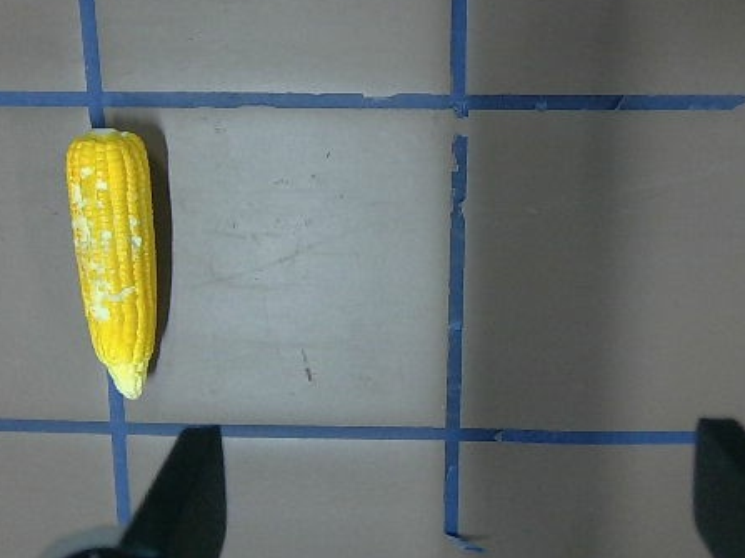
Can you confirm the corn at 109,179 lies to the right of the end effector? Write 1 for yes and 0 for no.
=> 0
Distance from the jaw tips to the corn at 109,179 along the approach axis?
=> 12.0 in.
